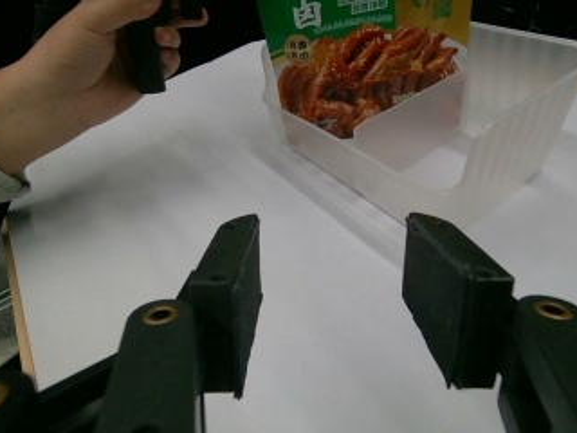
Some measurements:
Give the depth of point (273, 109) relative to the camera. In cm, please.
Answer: 35.8
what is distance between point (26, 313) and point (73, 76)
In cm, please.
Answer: 17.6
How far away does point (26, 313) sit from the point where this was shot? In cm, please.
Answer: 29.4
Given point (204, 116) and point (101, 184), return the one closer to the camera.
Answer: point (101, 184)
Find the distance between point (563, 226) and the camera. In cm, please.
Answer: 26.0
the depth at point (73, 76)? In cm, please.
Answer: 28.1
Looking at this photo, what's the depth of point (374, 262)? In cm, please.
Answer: 26.9
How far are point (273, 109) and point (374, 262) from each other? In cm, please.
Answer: 17.3
